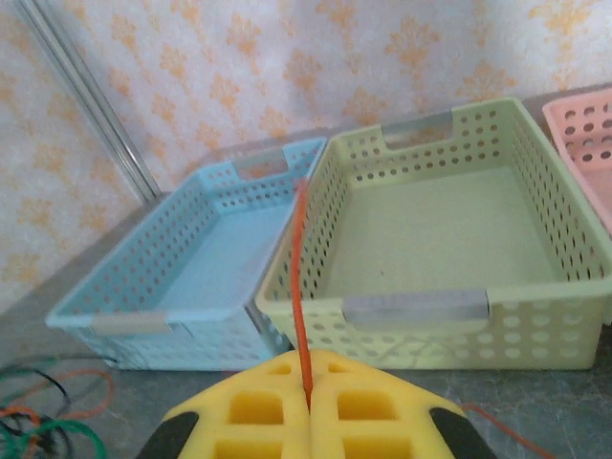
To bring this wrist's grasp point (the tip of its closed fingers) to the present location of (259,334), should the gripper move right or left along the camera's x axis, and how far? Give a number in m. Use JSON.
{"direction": "left", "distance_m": 0.036}

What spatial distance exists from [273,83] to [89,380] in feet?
1.361

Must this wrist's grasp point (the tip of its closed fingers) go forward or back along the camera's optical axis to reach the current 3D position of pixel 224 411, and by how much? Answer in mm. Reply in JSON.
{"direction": "back", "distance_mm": 28}

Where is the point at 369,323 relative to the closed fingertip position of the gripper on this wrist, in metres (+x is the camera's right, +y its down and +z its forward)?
(0.036, 0.024, 0.135)

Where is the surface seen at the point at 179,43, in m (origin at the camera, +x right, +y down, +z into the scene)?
(-0.190, -0.267, 0.541)

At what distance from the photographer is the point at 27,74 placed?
0.602m

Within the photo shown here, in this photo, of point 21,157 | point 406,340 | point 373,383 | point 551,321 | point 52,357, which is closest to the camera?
point 373,383

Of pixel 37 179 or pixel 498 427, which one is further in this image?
pixel 37 179

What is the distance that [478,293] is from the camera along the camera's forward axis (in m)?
0.196

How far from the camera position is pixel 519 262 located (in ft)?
1.009

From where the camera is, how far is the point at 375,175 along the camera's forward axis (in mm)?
476

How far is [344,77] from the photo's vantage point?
465 mm

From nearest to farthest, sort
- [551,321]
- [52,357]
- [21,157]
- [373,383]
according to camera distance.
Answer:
1. [373,383]
2. [551,321]
3. [52,357]
4. [21,157]

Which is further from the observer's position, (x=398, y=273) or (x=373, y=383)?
(x=398, y=273)

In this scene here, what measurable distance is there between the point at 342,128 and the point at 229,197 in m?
0.191

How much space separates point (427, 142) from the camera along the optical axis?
441 millimetres

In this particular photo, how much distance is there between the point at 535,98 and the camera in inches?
15.29

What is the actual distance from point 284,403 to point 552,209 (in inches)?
11.37

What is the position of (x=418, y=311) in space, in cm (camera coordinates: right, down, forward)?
(5.9, 4.6, 20.4)

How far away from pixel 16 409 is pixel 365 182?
17.58 inches

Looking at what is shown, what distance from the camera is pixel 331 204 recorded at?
0.418 m

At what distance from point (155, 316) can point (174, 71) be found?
44.4 centimetres

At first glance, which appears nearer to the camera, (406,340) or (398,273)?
(406,340)

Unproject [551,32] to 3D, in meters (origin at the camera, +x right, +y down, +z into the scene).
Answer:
(0.229, -0.184, 0.351)

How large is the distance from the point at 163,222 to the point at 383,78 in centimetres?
32.1

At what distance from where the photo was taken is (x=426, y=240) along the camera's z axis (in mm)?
369

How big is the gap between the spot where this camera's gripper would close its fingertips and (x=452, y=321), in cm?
14.2
